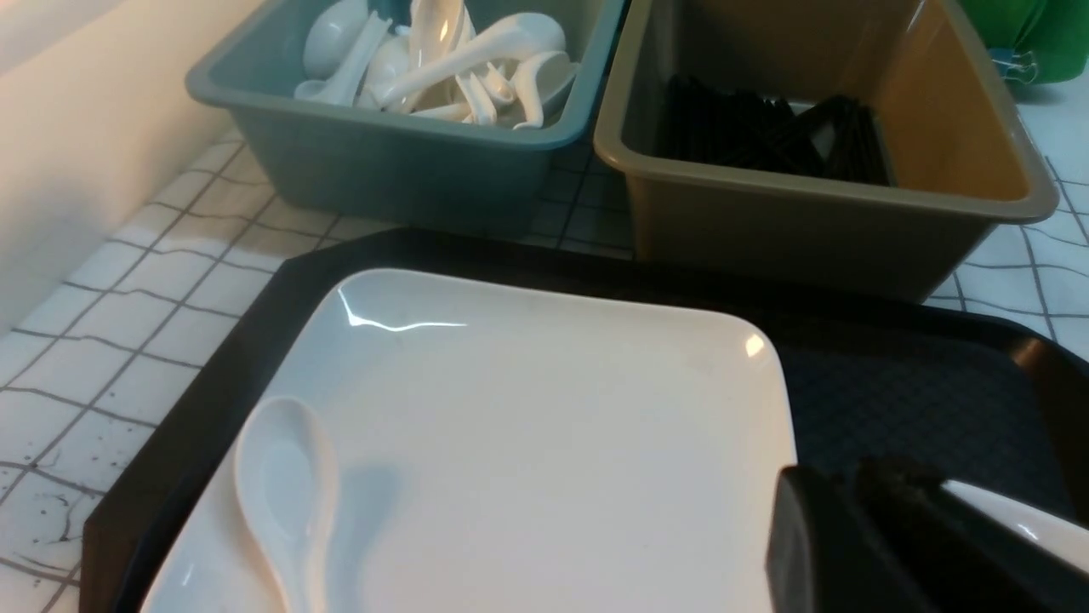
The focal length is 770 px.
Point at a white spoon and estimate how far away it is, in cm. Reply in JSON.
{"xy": [285, 456], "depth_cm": 34.7}
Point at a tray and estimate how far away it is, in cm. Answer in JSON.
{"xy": [520, 405], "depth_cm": 38.1}
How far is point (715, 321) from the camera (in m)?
0.397
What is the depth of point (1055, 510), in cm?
35.7
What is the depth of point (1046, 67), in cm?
62.5
